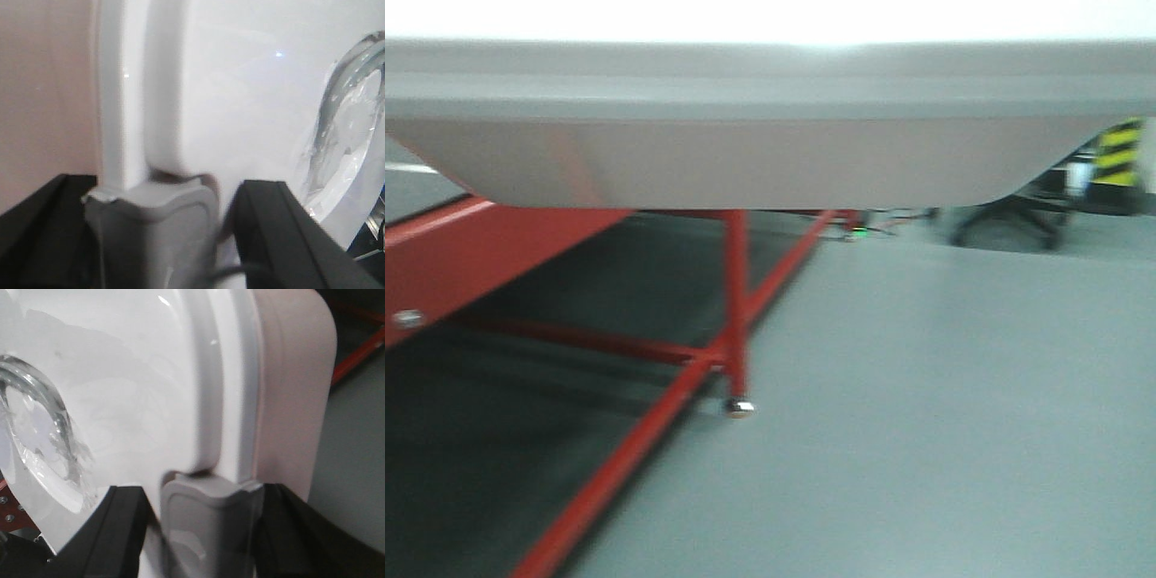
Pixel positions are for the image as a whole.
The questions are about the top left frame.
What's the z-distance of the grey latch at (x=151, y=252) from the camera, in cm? 8.6 cm
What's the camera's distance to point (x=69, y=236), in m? 0.083 m
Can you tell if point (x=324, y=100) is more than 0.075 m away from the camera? Yes
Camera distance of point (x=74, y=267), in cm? 7.8 cm
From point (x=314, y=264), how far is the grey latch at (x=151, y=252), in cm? 3.3 cm
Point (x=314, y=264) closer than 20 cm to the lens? Yes
